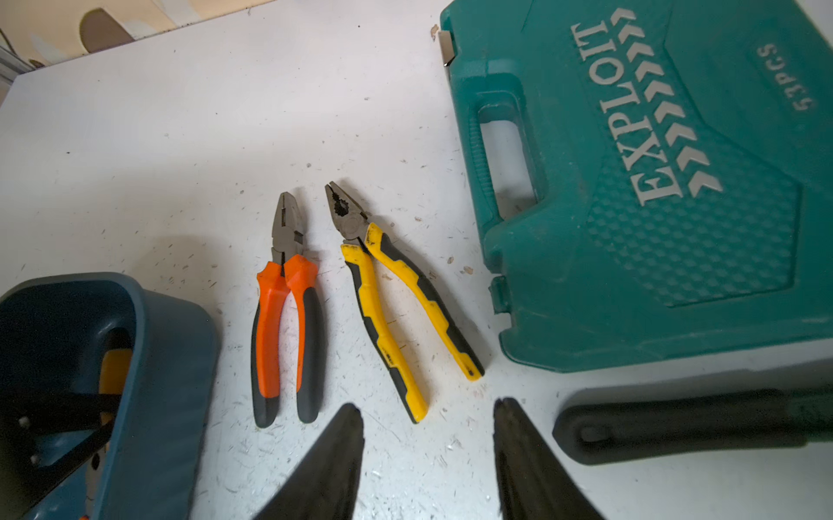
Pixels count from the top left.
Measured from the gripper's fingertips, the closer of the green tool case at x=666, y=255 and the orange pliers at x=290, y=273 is the green tool case.
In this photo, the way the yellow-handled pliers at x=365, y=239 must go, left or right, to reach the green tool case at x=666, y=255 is right.
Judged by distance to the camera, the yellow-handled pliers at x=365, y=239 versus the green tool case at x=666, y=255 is farther.
